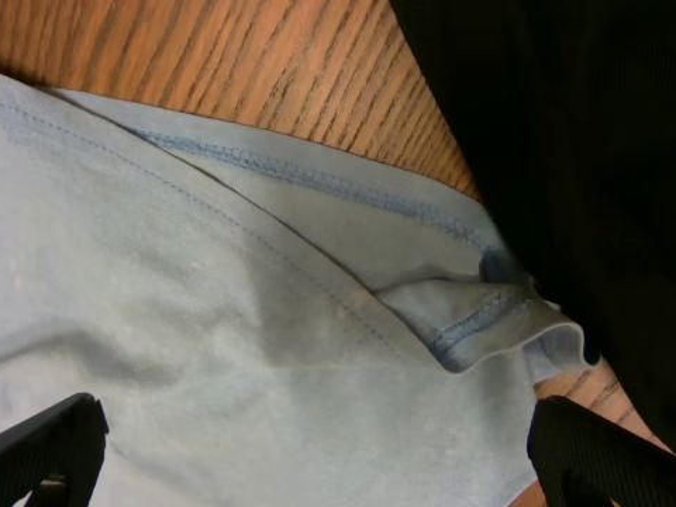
Which way must the grey cloth at pixel (x=169, y=261) move to reach the black garment at pixel (x=604, y=93), left or right?
right
To drag the grey cloth at pixel (x=169, y=261) across to the black garment at pixel (x=604, y=93), does it go up or down in the image?
up
